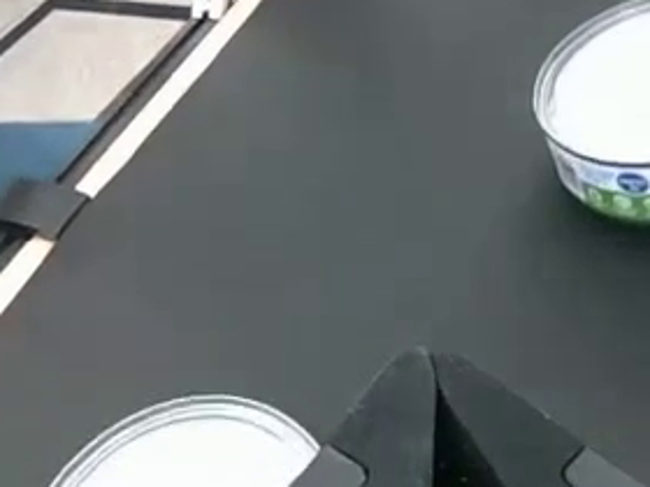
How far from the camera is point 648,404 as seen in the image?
0.217 meters

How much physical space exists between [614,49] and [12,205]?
257 mm

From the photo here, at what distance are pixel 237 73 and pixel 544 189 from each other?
17.2cm

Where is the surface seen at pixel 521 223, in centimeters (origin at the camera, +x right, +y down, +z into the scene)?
(7.2, -0.7, 27.4)

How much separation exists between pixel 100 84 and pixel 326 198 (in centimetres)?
181.3

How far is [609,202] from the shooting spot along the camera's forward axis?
0.253 m

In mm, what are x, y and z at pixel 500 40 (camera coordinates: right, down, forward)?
(83, -96, 352)

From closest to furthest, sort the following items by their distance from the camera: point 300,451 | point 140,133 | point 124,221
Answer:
point 300,451
point 124,221
point 140,133

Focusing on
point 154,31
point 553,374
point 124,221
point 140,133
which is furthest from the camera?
point 154,31

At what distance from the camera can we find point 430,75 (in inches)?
13.58

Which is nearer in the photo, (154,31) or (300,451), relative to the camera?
(300,451)

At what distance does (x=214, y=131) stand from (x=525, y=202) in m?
0.149

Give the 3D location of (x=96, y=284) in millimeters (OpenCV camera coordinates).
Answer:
(-90, 16, 301)

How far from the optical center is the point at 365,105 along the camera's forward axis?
0.341m

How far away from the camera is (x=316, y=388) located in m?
0.246

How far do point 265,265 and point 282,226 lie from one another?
0.021 metres

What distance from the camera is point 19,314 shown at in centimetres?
29.9

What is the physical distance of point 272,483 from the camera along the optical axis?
7.48 inches

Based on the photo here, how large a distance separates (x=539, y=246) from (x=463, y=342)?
0.159 ft

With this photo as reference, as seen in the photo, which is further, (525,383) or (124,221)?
(124,221)

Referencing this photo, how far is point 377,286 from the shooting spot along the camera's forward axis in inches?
10.60

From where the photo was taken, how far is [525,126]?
30.9 centimetres

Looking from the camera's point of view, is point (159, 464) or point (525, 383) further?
point (525, 383)
